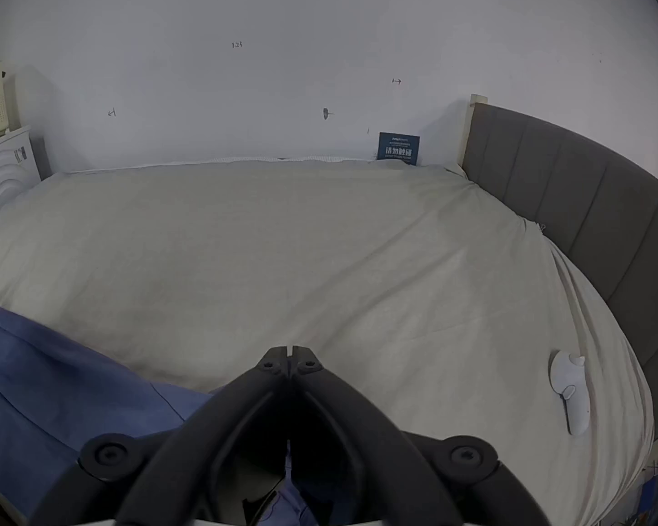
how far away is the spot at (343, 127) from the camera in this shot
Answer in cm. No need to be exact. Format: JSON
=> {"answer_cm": 93}
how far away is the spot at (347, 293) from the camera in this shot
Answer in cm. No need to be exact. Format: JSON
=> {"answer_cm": 38}
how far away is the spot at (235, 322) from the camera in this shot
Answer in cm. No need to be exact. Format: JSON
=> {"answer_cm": 32}
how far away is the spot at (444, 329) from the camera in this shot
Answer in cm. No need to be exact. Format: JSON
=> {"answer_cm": 34}
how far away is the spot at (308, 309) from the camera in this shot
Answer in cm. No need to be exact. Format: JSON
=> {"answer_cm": 35}
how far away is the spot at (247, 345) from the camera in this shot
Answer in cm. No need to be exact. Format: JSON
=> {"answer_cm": 30}
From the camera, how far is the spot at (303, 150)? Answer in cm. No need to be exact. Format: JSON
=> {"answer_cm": 97}
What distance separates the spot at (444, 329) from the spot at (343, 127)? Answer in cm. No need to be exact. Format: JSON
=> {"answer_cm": 86}
